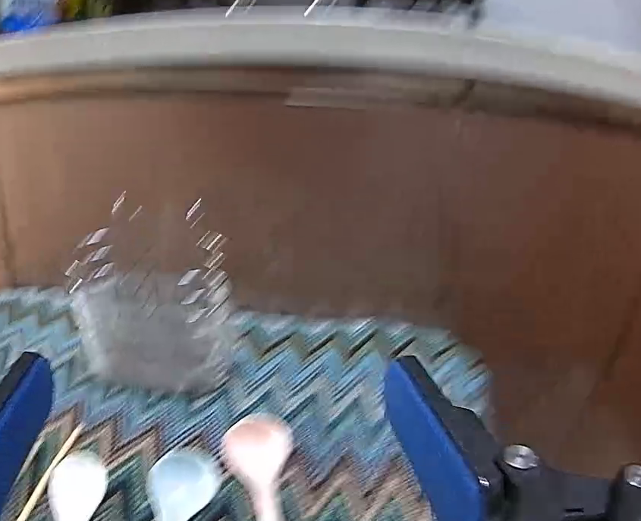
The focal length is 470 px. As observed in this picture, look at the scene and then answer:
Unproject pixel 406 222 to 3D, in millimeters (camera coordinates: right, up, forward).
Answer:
(94, 39, 496)

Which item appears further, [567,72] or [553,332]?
[553,332]

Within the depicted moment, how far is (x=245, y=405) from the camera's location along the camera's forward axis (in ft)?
1.360

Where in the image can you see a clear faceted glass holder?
(155,321)

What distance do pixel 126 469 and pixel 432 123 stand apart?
1.382 ft

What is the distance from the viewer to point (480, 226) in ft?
1.621

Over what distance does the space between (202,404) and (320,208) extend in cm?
23.1

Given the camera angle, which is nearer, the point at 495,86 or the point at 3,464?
the point at 3,464

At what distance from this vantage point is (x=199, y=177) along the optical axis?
1.582ft

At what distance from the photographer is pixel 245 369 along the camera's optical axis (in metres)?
0.458

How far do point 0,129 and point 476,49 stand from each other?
55.0 centimetres

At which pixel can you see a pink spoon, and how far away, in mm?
(268, 488), 330 mm

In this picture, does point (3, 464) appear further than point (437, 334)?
No

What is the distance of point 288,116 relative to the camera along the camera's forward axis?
0.448 m

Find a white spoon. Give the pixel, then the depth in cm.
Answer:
(70, 518), 27.1 cm

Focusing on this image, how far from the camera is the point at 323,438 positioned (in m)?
0.386

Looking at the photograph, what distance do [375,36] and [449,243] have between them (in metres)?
0.230

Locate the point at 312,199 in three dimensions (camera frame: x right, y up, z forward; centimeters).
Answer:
(-0.8, 6.4, 48.8)

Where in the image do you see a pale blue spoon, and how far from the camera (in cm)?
(166,518), 29.1 cm

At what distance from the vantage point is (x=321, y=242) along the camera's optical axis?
0.510 metres

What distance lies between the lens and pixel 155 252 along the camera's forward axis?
1.726 ft
